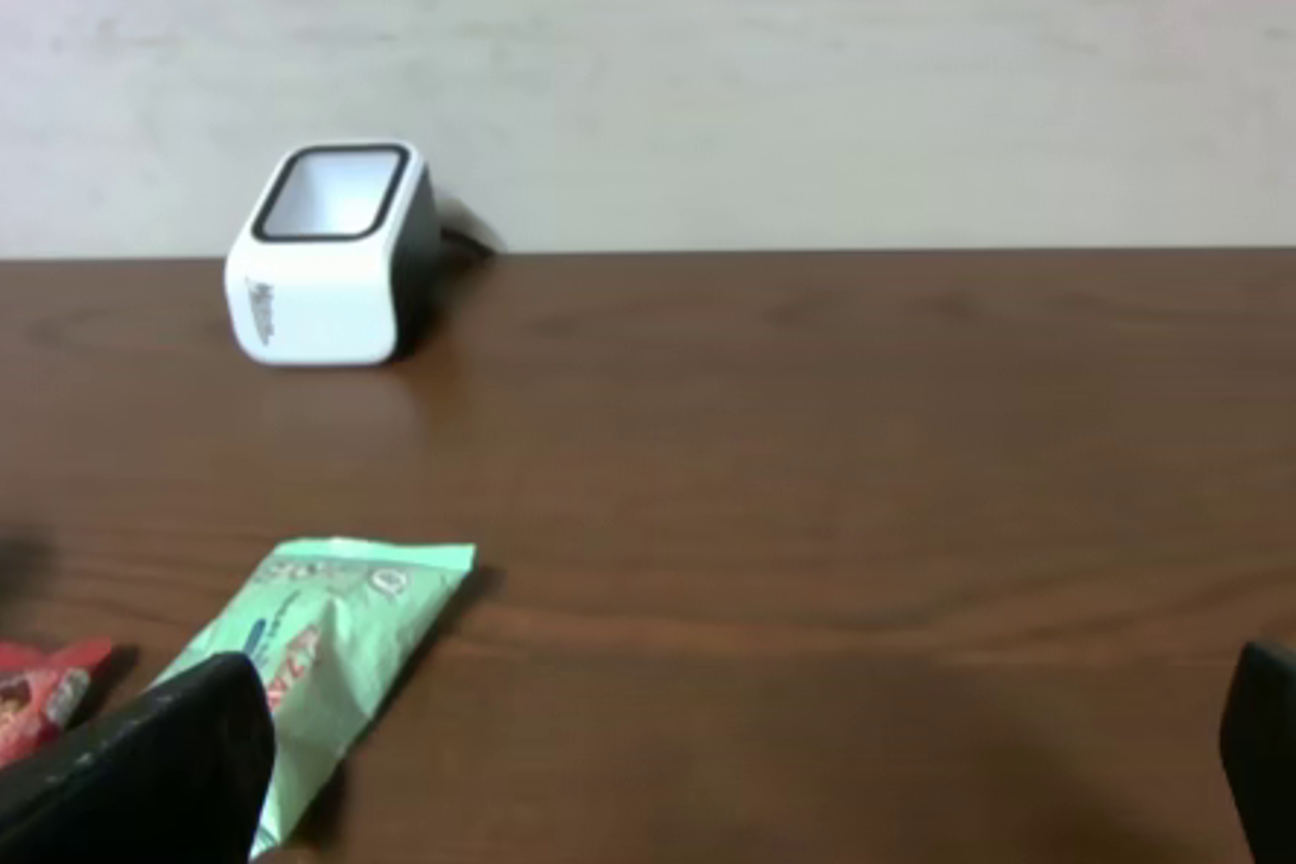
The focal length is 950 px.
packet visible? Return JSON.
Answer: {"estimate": true}
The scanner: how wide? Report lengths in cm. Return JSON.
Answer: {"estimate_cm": 11.2}
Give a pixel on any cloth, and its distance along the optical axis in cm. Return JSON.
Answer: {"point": null, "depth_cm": null}
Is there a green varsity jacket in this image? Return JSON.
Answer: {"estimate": false}
